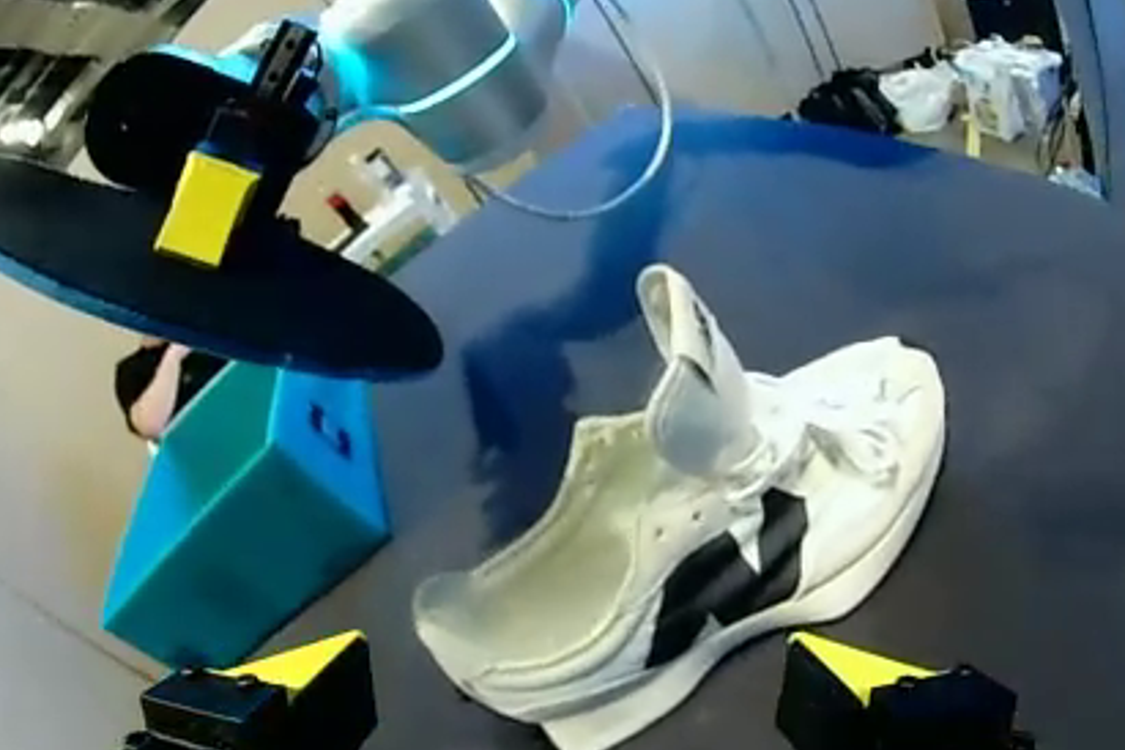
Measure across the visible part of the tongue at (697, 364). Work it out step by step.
Physical size ≈ 6.8 cm
Endpoints: (693, 291), (704, 474)
Size in the image = sqrt((704 - 693)^2 + (474 - 291)^2) = 183 px
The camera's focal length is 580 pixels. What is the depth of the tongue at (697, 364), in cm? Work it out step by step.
Distance = focal length * physical size / size in the image = 580 * 6.8 / 183 = 21.6 cm
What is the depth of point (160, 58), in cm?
15.8
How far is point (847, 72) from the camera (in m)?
1.984
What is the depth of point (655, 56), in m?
1.930
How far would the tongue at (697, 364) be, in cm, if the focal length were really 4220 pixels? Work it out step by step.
Distance = focal length * physical size / size in the image = 4220 * 6.8 / 183 = 156.8 cm
